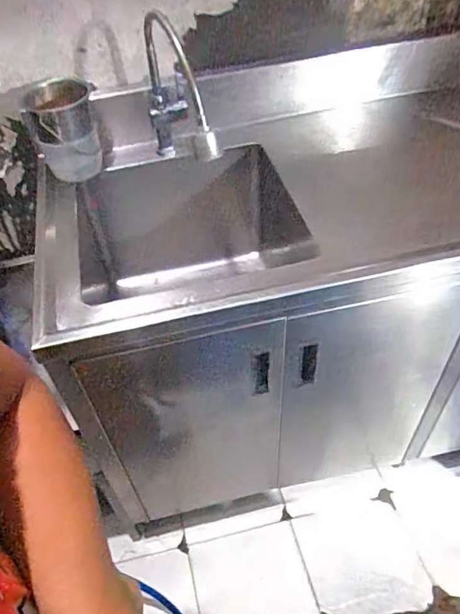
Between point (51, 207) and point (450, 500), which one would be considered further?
point (450, 500)

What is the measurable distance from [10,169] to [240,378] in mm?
703

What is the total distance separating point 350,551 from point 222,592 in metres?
0.357

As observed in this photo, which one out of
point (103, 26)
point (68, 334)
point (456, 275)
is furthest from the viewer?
point (103, 26)

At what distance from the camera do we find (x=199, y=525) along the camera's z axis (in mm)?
1346

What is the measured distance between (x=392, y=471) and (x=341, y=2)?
117.4cm

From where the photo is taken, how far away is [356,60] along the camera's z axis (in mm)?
1065

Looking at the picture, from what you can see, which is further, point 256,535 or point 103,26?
point 256,535

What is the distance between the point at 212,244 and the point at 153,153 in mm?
253

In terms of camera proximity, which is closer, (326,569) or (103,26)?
(103,26)

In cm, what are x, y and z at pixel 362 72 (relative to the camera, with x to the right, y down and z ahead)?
(27.6, -48.8, 108.7)

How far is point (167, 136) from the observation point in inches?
41.17

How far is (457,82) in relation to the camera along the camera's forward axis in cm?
114.3

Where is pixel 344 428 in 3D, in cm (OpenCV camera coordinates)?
(27.8, 30.2, 119.3)

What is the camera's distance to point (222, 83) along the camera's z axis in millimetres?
1075

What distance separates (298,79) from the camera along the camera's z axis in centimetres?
106.8

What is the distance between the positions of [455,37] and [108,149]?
29.91 inches

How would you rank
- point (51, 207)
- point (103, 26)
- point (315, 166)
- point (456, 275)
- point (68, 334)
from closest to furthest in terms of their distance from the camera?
point (68, 334), point (456, 275), point (103, 26), point (51, 207), point (315, 166)

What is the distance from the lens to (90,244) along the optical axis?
114.2 centimetres

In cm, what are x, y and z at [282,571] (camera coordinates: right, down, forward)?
(13.6, 70.0, 124.8)

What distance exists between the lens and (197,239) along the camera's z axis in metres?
1.184

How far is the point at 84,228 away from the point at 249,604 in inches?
39.97

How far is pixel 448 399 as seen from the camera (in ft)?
3.838
